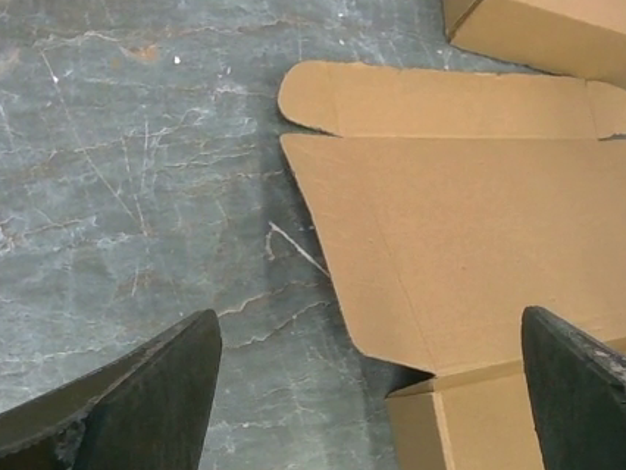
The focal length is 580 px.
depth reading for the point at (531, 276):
364 millimeters
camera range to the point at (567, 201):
417 millimeters
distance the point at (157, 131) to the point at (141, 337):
126 millimeters
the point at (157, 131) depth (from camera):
363 millimeters
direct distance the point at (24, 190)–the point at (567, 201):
360 millimeters
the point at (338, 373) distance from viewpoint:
352 millimeters
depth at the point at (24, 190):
328 millimeters
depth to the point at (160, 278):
337 millimeters
